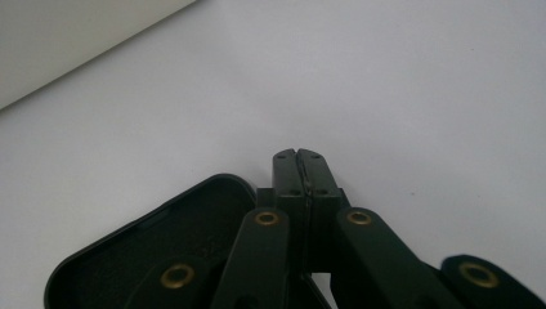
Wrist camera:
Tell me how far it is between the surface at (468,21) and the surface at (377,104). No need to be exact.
roughly 4 in
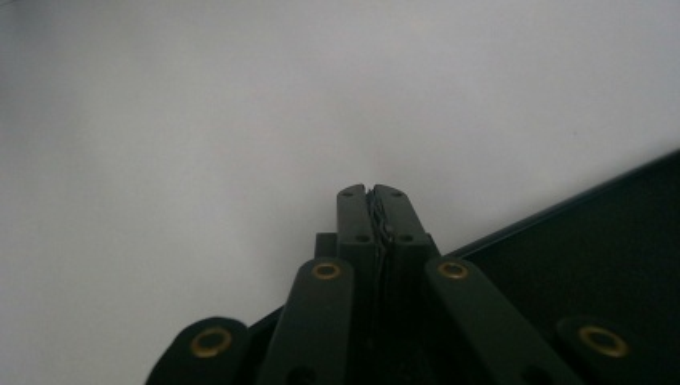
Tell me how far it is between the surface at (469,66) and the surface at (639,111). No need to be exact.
roughly 3 in
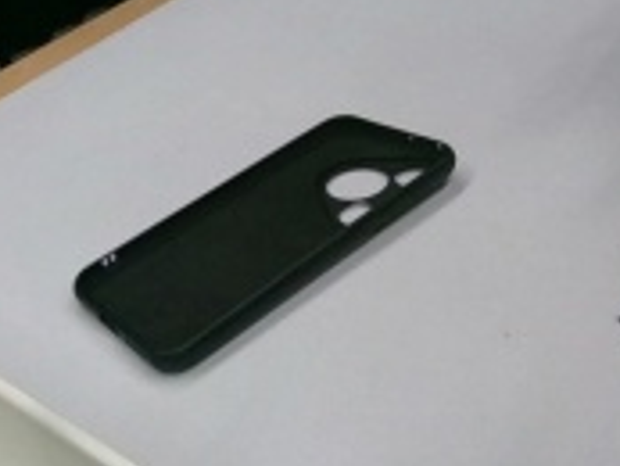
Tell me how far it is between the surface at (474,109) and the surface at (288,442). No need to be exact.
roughly 9 in
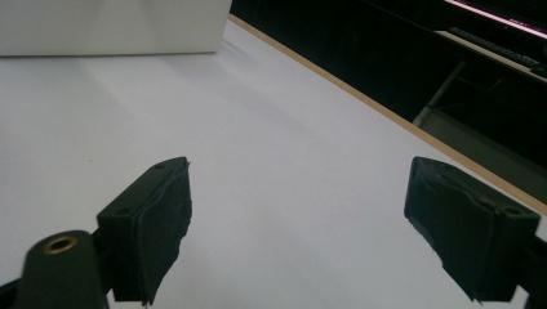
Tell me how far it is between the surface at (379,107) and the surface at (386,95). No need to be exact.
roughly 63 in
